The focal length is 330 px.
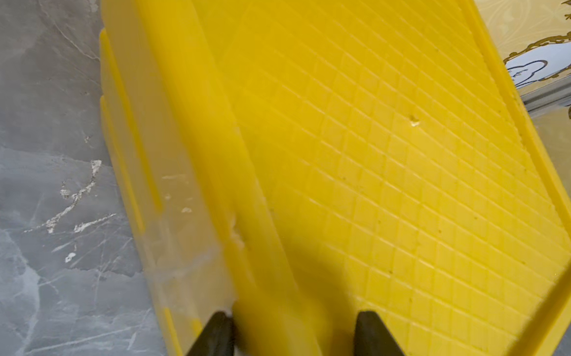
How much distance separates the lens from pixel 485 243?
0.456 ft

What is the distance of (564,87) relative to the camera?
64.3 centimetres

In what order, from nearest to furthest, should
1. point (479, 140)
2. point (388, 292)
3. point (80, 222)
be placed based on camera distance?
point (388, 292) → point (479, 140) → point (80, 222)

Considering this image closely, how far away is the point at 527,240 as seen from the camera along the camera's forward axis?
15.4cm

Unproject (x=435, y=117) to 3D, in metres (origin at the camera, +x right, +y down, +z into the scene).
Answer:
(0.067, -0.026, 0.142)

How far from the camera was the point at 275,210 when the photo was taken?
0.10m

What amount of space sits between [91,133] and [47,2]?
12.2 centimetres

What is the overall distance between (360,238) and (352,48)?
0.07m

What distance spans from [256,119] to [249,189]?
0.077ft

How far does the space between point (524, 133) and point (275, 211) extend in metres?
0.15

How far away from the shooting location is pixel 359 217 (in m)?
0.11

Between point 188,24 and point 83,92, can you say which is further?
point 83,92

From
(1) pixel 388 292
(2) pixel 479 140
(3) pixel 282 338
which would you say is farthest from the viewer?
(2) pixel 479 140

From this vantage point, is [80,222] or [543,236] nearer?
[543,236]

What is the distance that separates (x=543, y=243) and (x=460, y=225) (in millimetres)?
61

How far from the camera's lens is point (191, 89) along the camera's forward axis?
0.09 m

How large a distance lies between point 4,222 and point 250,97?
0.796 feet

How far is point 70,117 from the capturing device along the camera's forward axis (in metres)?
0.27

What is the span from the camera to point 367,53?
131 mm

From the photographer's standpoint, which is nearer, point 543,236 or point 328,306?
point 328,306

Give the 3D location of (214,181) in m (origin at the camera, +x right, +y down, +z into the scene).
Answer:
(-0.019, 0.000, 0.087)

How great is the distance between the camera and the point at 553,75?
629 millimetres

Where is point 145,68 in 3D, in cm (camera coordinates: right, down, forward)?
(-4.4, -3.3, 10.1)
